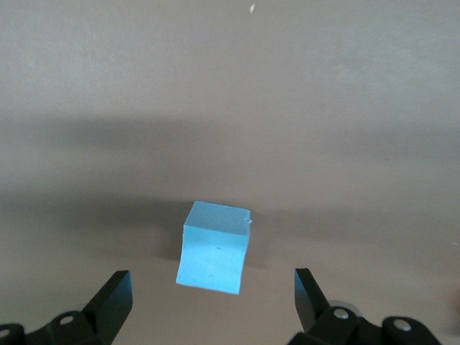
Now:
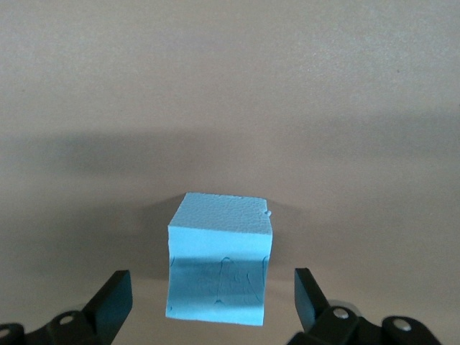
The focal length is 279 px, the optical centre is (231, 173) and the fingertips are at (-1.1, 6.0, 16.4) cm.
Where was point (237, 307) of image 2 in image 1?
[223, 281]
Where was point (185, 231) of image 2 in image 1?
[193, 229]
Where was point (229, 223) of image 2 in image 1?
[222, 226]
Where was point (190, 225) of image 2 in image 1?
[197, 225]
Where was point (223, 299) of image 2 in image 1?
[214, 274]
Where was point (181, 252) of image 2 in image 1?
[191, 241]
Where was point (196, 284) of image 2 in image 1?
[199, 260]
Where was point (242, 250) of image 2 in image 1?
[229, 244]
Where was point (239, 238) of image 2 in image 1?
[227, 237]
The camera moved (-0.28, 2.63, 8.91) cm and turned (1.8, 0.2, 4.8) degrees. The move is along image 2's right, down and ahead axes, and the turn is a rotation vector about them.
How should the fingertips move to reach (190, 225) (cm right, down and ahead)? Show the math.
Same point in image 1: (197, 225)
Lens distortion: small, but the shift is too small to rely on once the turn is undone
Depth ≈ 15.2 cm
Right of the camera = (x - centre x) · depth / focal length = (190 - 231) · 15.2 / 279 = -2.2 cm
Down from the camera = (y - centre y) · depth / focal length = (225 - 173) · 15.2 / 279 = 2.8 cm
Offset = (right, down, depth) - fingertips = (-2.2, 2.8, 15.2) - (-1.1, 6.0, 16.4) = (-1.1, -3.2, -1.2) cm
Between the fingers? no
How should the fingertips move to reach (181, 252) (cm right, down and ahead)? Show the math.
Same point in image 1: (191, 241)
Lens distortion: small
With the camera's turn undone = (191, 241) rotated by (-1.8, -0.2, -4.8) degrees = (196, 254)
Disparity in x = 196 - 181 = 15 px
Pixels from centre = 196 - 231 = -35 px
Depth = (focal length · move right - pixels from centre · move ahead) / disparity = (279 · (-0.28) - (-35) · 8.91) / 15 = (-78.12 - (-311.85)) / 15 = 233.73 / 15 = 15.6 cm
Right of the camera = (x - centre x) · depth / focal length = (181 - 231) · 15.6 / 279 = -2.8 cm
Down from the camera = (y - centre y) · depth / focal length = (252 - 173) · 15.6 / 279 = 4.4 cm
Offset = (right, down, depth) - fingertips = (-2.8, 4.4, 15.6) - (-1.1, 6.0, 16.4) = (-1.7, -1.6, -0.8) cm
Between the fingers? maybe
